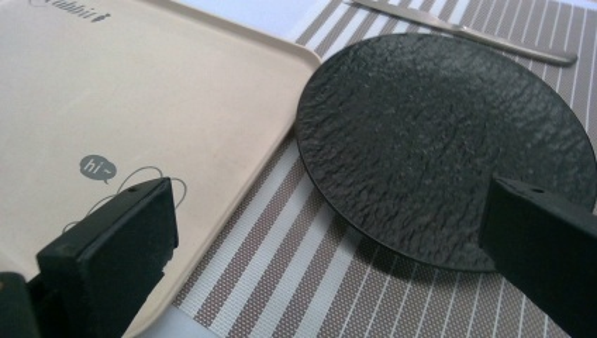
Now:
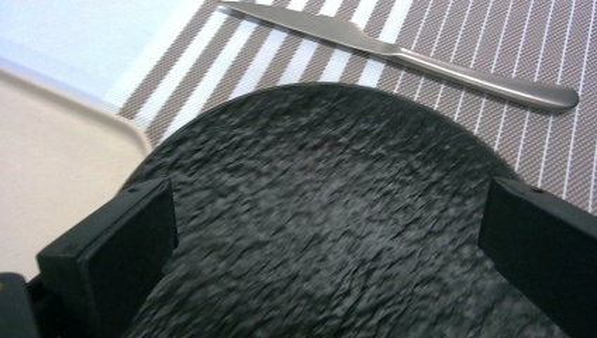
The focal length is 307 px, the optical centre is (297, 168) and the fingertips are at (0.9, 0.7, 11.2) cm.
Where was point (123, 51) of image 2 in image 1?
[286, 19]
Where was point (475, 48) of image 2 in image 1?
[510, 29]
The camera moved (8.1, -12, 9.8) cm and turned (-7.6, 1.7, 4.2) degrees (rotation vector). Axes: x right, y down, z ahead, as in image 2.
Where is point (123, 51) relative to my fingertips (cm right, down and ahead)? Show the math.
Match in image 1: (286, 19)
Lens distortion: small
Corrected for the turn = (286, 19) rotated by (7.6, -1.7, -4.2) degrees = (262, -34)
Disparity in x = 262 - 123 = 139 px
Pixels from centre = 262 - 297 = -35 px
Depth = (focal length * move right - pixels from centre * move ahead) / disparity = (307 * 8.1 - (-35) * 9.8) / 139 = (2486.7 - (-343)) / 139 = 2829.7 / 139 = 20.4 cm
Right of the camera ≈ -11.7 cm
Down from the camera ≈ -7.9 cm
Offset = (right, down, depth) - fingertips = (-11.7, -7.9, 20.4) - (0.9, 0.7, 11.2) = (-12.6, -8.6, 9.2) cm
Between the fingers? no
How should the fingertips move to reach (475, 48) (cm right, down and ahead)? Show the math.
Match in image 1: (510, 29)
Lens distortion: small
Corrected for the turn = (510, 29) rotated by (7.6, -1.7, -4.2) degrees = (500, -36)
Disparity in y = -36 - 48 = -84 px
Pixels from centre = -36 - 168 = -204 px
Depth = (focal length * move down - pixels from centre * move ahead) / disparity = (307 * (-12) - (-204) * 9.8) / (-84) = (-3684 - (-1999.2)) / (-84) = -1684.8 / (-84) = 20.1 cm
Right of the camera = (x - centre x) * depth / focal length = (475 - 297) * 20.1 / 307 = 11.7 cm
Down from the camera = (y - centre y) * depth / focal length = (48 - 168) * 20.1 / 307 = -7.9 cm
Offset = (right, down, depth) - fingertips = (11.7, -7.9, 20.1) - (0.9, 0.7, 11.2) = (10.8, -8.6, 8.9) cm
Between the fingers? no
